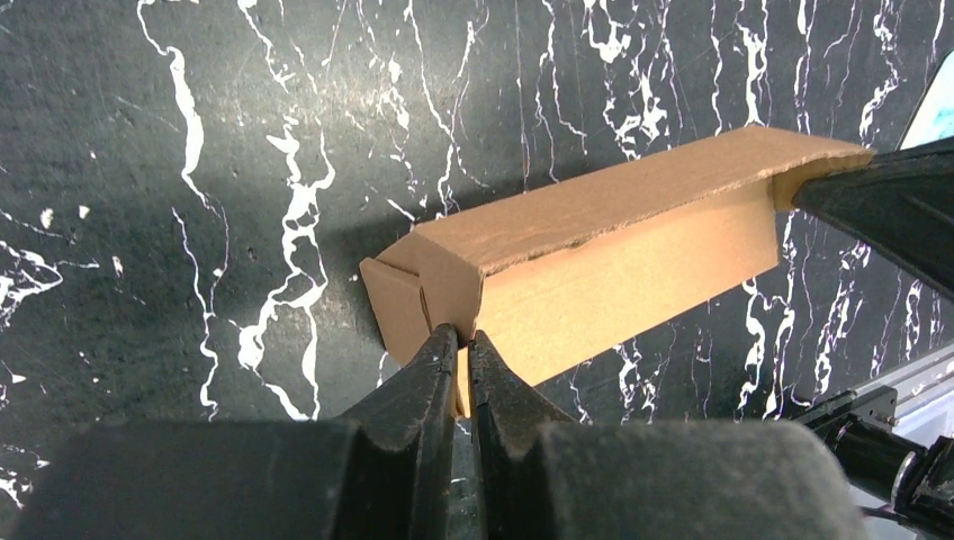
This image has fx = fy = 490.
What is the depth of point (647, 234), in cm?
19.7
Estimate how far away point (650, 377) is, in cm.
35.2
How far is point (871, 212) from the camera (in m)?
0.19
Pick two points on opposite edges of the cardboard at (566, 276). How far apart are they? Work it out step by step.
Real span ≈ 19.9 cm
Opposite edges: (382, 334), (791, 207)
Apparent span = sqrt((791 - 382)^2 + (334 - 207)^2) = 428 px
